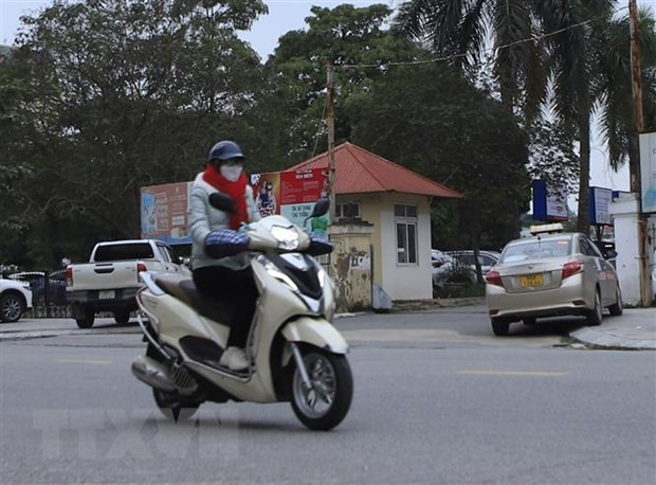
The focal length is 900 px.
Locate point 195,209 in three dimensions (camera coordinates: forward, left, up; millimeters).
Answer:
(6852, 1006, 252)

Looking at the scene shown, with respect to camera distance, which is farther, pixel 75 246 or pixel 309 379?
pixel 75 246

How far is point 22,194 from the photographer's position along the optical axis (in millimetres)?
33531

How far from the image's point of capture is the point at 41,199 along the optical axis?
34562 millimetres

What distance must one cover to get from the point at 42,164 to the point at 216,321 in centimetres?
2897

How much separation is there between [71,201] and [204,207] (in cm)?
2804

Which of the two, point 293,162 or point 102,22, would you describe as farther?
point 293,162

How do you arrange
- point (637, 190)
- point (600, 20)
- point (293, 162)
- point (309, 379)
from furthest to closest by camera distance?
point (293, 162), point (600, 20), point (637, 190), point (309, 379)

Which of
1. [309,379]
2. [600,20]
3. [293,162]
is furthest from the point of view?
[293,162]

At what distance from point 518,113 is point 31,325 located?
62.4ft

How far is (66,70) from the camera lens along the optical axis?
107 ft

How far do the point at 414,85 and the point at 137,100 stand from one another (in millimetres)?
10095

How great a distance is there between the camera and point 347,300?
74.6ft

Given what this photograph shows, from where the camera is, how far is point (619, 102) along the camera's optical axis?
33375 mm

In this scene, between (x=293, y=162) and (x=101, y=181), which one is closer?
(x=101, y=181)

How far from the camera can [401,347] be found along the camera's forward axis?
13.7 m

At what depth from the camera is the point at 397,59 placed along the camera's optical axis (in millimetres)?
43250

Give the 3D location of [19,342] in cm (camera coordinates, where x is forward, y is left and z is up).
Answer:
(1658, 565, -183)

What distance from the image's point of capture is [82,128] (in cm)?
3316

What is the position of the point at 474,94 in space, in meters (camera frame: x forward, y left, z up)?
(31.75, -5.14, 5.18)

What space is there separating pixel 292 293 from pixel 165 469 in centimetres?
144

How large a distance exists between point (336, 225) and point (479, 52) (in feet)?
43.2

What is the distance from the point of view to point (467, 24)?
106ft
